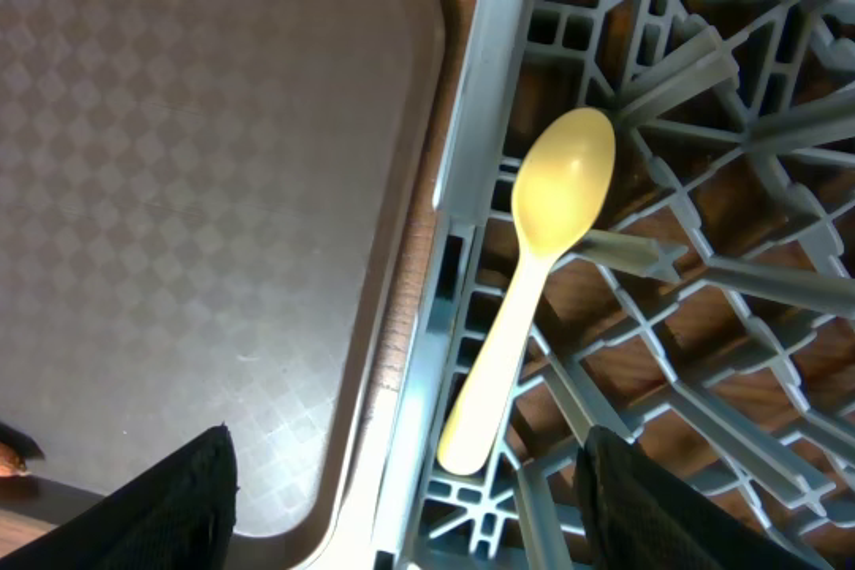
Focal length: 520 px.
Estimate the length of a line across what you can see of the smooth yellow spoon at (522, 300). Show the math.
True size ≈ 15.3 cm
Opposite edges: (465, 473), (587, 108)
Apparent size = √((587 − 465)² + (473 − 108)²) = 385 px
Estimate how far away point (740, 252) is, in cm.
20.9
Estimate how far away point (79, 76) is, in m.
0.236
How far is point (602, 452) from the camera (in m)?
0.085
